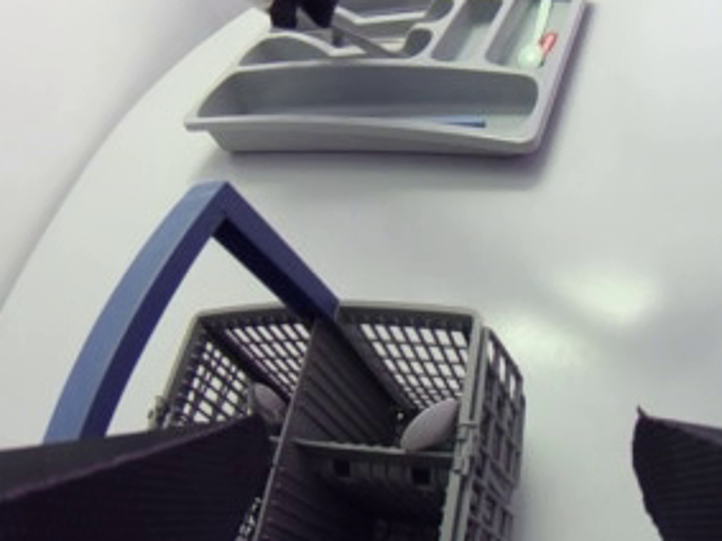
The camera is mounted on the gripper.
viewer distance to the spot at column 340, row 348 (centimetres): 26.7
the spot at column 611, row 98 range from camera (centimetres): 44.2
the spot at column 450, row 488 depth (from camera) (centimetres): 18.7
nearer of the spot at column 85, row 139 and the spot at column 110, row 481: spot at column 110, row 481
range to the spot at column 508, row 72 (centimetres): 44.8
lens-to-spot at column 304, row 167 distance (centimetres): 53.1
